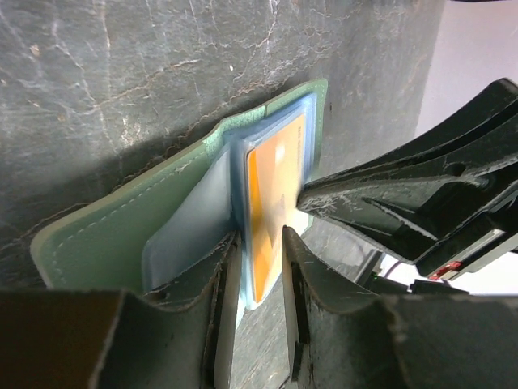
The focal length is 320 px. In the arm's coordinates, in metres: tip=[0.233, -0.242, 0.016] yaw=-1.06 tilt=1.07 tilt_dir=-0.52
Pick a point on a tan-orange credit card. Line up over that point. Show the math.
Tan-orange credit card: at (273, 164)
Going straight down, the gripper lands at: (259, 237)
Gap right in the picture ~ 0.010 m
Gap up in the picture ~ 0.034 m
Picture right, in the arm's axes = (cos(yaw), sin(yaw)) = (cos(-1.06), sin(-1.06)) = (0.489, -0.872)
Picture up, in the arm's axes = (-sin(yaw), cos(yaw)) = (0.872, 0.489)
Move = gap right * picture right + gap up * picture up = 0.010 * (0.489, -0.872) + 0.034 * (0.872, 0.489) = (0.035, 0.008) m
Goal = tip + move = (0.233, -0.242) + (0.035, 0.008) = (0.268, -0.234) m
Distance to move = sqrt(0.035**2 + 0.008**2) = 0.036 m
Lined up before the move (within 0.02 m)? 0.036 >= 0.02, so no
